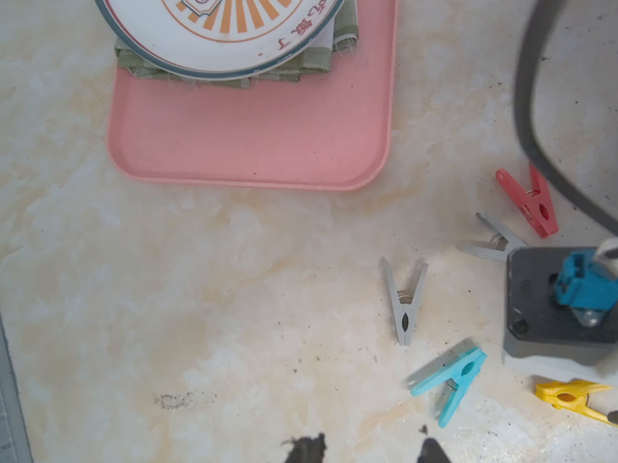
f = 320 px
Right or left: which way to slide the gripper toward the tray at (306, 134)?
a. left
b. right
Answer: a
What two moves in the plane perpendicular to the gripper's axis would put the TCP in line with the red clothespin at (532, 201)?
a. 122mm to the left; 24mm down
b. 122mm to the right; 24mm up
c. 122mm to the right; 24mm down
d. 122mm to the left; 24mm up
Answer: b
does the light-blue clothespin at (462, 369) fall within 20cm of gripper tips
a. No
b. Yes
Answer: b
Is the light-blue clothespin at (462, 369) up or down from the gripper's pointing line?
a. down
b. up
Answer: a
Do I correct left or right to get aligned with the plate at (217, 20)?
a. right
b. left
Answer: b
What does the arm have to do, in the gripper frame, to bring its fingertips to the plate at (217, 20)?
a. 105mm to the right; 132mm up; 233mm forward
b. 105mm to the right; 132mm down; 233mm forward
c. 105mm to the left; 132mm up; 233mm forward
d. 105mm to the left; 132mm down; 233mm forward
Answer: c
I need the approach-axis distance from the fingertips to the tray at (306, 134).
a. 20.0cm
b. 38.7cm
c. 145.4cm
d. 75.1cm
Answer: a
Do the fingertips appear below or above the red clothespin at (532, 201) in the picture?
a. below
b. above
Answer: a
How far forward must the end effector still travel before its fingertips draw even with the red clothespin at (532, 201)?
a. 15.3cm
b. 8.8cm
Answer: a
